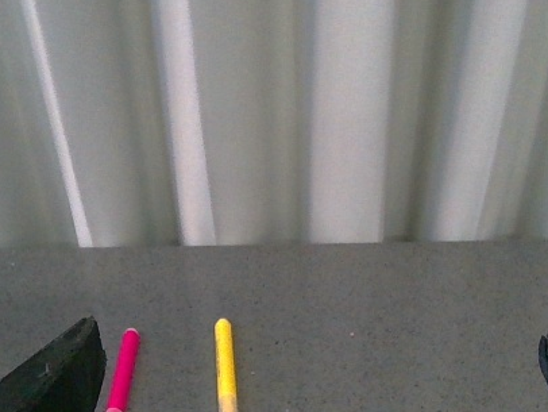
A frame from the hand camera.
Q1. How far in front of the end effector tip, along its axis, is the pink pen? In centimetres, please. A rough figure will do.
A1. 23

Q2. How much do the fingers need to go left or right to get in line with the pink pen? In centimetres, please. A rough figure will do.
A2. 13 to the left

Q3. Tell me whether the pink pen is above or below the gripper axis in the wrist view, and how far. In centimetres, please. A rough figure will do.
A3. 28 down

